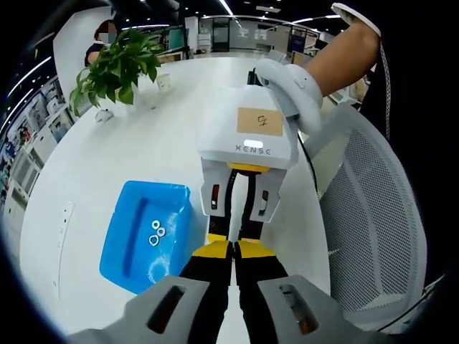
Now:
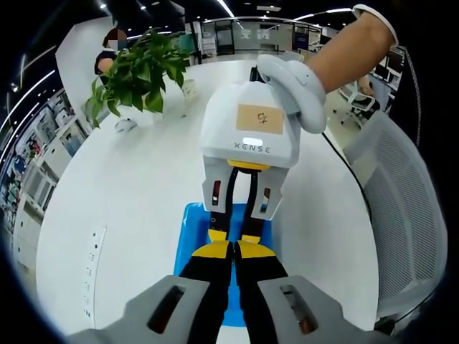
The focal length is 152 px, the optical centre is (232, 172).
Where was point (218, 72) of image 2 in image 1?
[200, 67]
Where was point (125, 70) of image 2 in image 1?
[104, 65]
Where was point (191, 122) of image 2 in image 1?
[160, 113]
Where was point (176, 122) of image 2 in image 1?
[145, 114]
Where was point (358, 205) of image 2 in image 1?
[308, 202]
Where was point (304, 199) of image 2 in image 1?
[240, 189]
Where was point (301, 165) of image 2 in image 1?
hidden
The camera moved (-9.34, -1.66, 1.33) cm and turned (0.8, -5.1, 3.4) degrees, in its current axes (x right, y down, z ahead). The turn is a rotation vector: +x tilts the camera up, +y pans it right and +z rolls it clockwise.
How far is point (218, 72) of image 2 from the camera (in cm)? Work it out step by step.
In image 1: (200, 67)
Lens distortion: too large to triangulate
Estimated depth ≈ 90.1 cm
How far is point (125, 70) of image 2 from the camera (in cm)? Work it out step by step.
In image 1: (104, 65)
Lens distortion: too large to triangulate
Estimated depth ≈ 27.8 cm
